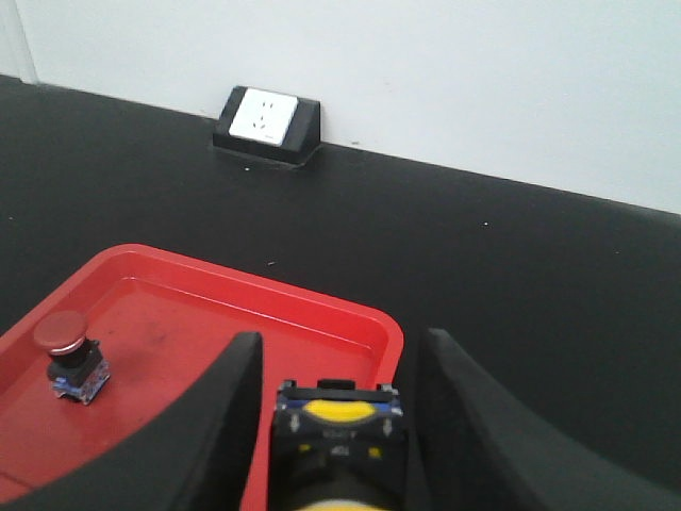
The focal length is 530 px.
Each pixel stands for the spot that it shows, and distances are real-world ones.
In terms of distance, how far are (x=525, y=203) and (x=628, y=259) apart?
148mm

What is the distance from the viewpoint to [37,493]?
0.061 m

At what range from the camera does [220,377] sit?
9.3 centimetres

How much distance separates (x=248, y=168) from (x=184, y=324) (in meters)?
0.314

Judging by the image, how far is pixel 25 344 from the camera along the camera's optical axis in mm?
469

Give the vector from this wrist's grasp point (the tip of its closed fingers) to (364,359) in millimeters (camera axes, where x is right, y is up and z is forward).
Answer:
(24, -85, 378)

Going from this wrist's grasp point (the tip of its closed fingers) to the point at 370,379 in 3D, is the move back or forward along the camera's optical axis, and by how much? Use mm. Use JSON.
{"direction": "forward", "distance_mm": 341}

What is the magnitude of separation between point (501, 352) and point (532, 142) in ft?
1.161

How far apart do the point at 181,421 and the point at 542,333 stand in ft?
1.701

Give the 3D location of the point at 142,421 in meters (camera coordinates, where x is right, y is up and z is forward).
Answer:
(-0.162, -0.151, 0.437)

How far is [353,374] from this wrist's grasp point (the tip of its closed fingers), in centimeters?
37.6

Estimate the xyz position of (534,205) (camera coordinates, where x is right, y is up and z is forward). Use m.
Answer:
(0.269, 0.045, 0.727)

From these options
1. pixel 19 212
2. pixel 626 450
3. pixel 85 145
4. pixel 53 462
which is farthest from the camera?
pixel 85 145

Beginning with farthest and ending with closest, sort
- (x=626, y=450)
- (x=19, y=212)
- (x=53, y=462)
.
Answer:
(x=19, y=212)
(x=626, y=450)
(x=53, y=462)

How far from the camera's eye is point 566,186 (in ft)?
2.499

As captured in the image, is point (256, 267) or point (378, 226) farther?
point (378, 226)

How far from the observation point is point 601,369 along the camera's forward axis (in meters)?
0.505

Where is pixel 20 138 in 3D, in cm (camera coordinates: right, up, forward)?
(-48.7, 15.2, 81.2)

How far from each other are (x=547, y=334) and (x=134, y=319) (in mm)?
415

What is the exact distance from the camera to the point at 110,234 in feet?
2.085

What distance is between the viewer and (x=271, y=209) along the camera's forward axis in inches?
27.32

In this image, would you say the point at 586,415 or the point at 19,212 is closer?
the point at 586,415

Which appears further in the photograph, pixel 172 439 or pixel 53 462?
pixel 53 462

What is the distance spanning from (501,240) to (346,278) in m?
0.213

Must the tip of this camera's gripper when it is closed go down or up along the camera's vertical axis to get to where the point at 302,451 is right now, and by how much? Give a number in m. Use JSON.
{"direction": "down", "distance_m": 0.018}

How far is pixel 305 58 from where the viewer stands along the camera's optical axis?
0.784 metres

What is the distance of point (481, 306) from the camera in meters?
0.565
